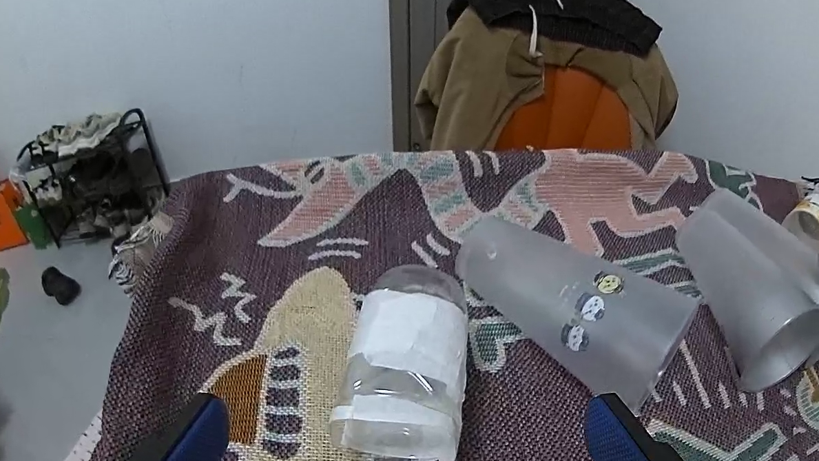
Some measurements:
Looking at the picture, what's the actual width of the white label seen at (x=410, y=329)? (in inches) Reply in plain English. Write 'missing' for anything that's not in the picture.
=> Measured across, the white label seen at (x=410, y=329) comes to 2.3 inches.
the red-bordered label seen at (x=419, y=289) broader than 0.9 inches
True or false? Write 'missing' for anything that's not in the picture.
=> missing
